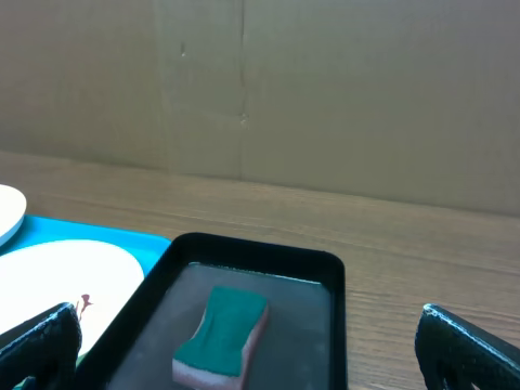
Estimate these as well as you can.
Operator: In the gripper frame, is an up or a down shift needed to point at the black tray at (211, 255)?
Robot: down
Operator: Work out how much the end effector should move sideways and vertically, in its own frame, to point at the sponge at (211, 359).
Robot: left 0.027 meters; down 0.153 meters
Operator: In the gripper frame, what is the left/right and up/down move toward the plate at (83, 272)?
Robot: left 0.179 meters; down 0.166 meters
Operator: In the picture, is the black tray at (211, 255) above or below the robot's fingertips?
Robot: above
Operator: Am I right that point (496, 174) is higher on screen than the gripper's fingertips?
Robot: yes
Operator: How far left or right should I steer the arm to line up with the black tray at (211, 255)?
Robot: left 0.042 meters
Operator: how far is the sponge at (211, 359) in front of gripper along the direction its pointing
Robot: about 0.118 meters
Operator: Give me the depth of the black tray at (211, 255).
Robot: about 0.409 meters
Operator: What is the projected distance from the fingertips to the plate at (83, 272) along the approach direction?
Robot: about 0.240 meters
